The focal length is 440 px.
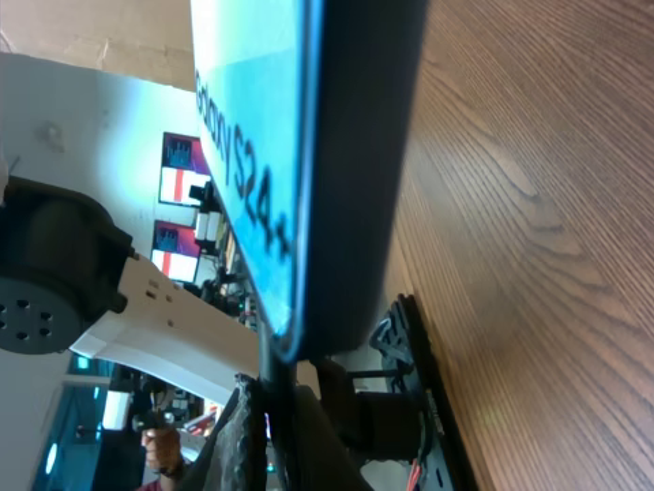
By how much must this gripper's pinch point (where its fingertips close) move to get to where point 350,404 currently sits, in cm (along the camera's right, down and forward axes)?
(2.9, 10.5, 29.9)

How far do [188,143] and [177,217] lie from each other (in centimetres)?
58.3

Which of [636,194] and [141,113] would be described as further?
[141,113]

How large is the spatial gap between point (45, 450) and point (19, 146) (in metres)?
2.526

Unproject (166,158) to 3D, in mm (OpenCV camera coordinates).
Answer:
(-970, -523, 2594)

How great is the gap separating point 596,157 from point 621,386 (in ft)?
0.514

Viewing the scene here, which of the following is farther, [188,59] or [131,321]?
[188,59]

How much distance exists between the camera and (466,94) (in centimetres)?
50.1

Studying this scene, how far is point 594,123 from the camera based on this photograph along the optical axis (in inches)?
13.31

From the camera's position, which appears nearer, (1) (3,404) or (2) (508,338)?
(2) (508,338)

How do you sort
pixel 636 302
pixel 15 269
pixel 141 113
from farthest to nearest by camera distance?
pixel 141 113 > pixel 636 302 > pixel 15 269

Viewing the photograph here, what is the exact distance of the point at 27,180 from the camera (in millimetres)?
263

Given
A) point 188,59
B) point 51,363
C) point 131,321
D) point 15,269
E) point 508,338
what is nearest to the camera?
point 15,269

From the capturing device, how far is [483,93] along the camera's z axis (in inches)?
18.66

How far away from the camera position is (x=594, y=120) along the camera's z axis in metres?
0.338

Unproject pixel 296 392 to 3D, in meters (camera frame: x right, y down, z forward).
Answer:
(-0.006, 0.028, 0.085)

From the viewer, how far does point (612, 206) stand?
1.035 ft

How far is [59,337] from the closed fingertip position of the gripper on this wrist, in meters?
0.210

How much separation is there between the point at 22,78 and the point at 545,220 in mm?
4019

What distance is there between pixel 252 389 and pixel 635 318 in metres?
0.290

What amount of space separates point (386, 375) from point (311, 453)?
1.488 ft

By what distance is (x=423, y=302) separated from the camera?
523mm

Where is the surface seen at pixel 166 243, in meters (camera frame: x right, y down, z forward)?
(-1.075, -0.013, 2.882)

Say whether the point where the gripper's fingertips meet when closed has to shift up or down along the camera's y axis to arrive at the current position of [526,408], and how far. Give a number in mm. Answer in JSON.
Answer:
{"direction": "down", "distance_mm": 93}

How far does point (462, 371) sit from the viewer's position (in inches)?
17.26

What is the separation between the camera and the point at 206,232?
258.9 cm

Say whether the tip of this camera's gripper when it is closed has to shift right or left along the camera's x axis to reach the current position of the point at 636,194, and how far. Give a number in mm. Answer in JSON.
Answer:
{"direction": "right", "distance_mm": 207}
